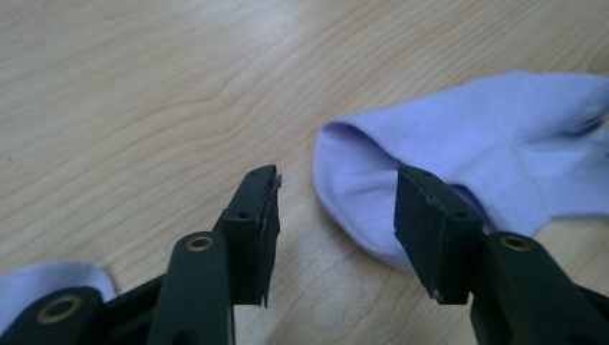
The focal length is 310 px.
Of the surface at (210, 98) and the surface at (244, 16), the camera is farther from the surface at (244, 16).
Judging by eye, the surface at (277, 33) is 191 millimetres from the camera.
Between the surface at (435, 324) and the surface at (293, 177), the lens is nearest to the surface at (435, 324).
In this image, the depth of the surface at (42, 107) is roughly 170 millimetres.
The surface at (112, 314) is at a depth of 61 millimetres.
A straight line from the surface at (435, 324) to the surface at (277, 33) would be 173 millimetres long.
The real-world distance between the surface at (210, 98) and the surface at (244, 16) is approximately 71 millimetres.
A string stretched from the surface at (42, 107) to the surface at (112, 314) would measure 165 millimetres.
